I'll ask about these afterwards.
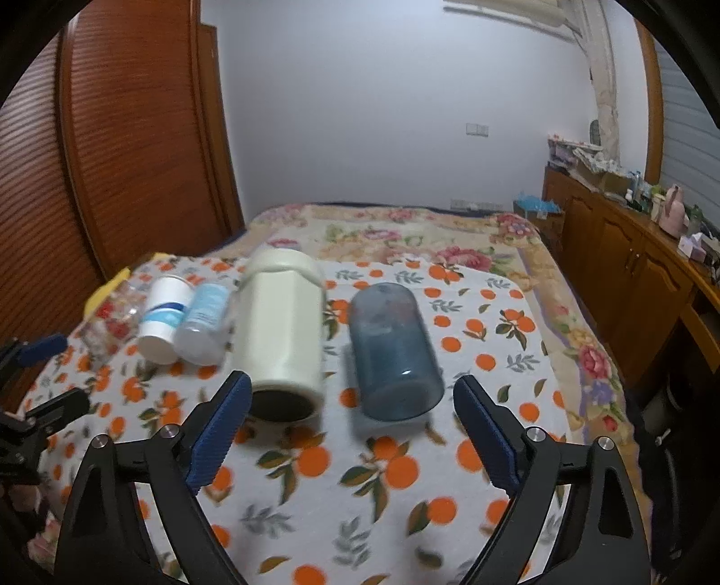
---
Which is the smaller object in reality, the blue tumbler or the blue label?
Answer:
blue label
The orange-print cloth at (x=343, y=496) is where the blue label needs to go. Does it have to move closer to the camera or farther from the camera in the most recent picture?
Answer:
closer
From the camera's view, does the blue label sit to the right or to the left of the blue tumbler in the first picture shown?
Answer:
left
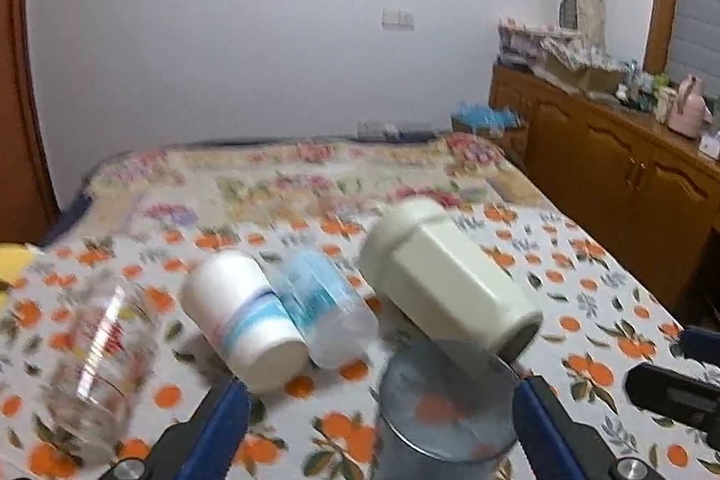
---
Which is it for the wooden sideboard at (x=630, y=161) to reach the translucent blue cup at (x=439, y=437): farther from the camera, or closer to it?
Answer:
closer
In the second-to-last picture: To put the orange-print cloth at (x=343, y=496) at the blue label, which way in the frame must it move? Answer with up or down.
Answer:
up
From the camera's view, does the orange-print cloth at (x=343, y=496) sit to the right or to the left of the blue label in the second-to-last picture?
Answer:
right
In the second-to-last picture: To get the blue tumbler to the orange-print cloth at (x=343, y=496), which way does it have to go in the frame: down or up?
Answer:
down
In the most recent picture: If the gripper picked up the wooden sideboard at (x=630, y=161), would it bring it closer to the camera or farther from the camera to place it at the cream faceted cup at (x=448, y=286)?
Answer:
closer
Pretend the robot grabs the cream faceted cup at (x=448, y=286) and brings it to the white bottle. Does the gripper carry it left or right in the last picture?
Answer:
left
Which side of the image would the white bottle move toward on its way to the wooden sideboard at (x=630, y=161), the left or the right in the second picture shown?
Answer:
right
